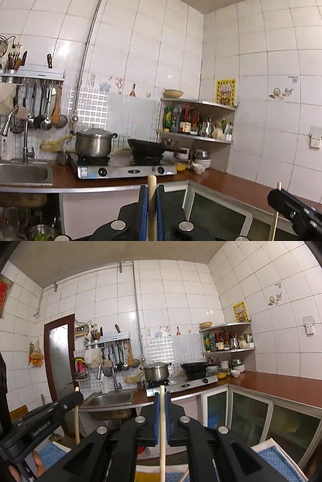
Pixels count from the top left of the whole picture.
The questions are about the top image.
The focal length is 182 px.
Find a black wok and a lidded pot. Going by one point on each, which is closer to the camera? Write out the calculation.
Black wok: pixel (149, 147), depth ≈ 128.2 cm
Lidded pot: pixel (93, 143), depth ≈ 106.6 cm
Depths: 106.6 < 128.2
Closer: lidded pot
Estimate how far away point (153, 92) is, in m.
1.695
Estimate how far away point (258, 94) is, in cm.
139.6
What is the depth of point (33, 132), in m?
1.127
